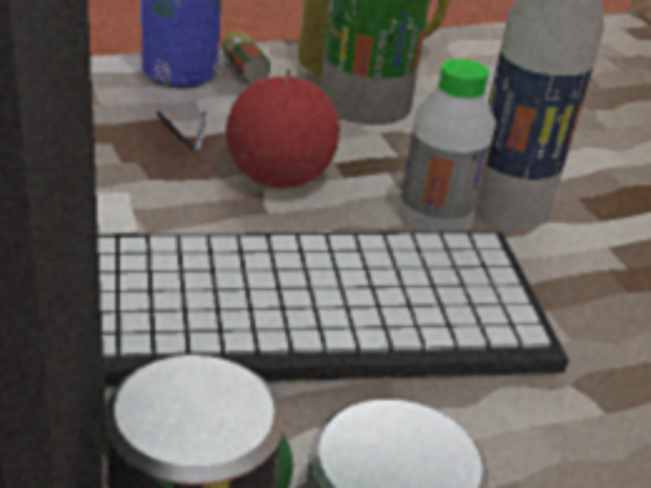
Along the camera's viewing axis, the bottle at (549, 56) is 0.65 metres out.
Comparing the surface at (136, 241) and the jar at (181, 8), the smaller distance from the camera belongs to the surface at (136, 241).
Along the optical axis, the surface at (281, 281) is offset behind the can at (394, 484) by 0.15 metres.
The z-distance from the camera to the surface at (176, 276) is 0.60 metres.
